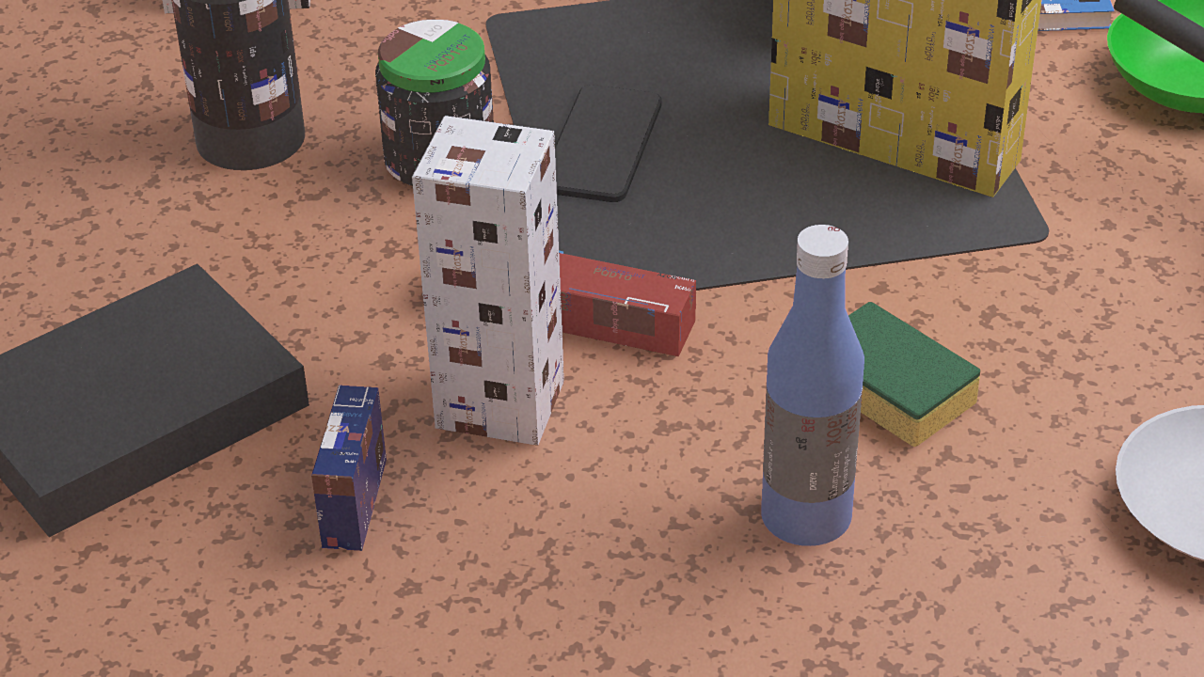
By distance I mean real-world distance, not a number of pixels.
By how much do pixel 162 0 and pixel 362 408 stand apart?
2.128ft

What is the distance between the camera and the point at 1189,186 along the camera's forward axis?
68.61 inches

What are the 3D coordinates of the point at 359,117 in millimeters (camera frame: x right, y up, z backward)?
(-198, 181, -1832)

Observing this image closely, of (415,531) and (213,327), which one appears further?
(213,327)

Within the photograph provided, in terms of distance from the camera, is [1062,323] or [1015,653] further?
[1062,323]

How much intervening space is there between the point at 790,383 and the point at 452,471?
26.8 centimetres

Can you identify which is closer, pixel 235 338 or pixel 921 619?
pixel 921 619

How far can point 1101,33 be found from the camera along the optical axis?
1.905 meters

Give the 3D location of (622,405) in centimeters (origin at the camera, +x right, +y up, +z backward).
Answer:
(1.4, -4.7, -156.7)

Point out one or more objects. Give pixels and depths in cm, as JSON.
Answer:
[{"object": "bottle", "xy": [813, 401], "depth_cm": 137.8}, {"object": "sponge", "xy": [910, 376], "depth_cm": 153.6}]

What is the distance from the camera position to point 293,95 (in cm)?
176.8

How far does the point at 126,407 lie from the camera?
1517 mm

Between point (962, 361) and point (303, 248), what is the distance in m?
0.508

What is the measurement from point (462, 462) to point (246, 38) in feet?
1.305

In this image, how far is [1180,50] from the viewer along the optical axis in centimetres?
187.2

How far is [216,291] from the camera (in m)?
1.607

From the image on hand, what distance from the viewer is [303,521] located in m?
1.487

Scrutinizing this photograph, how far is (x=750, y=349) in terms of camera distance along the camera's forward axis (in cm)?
160.9
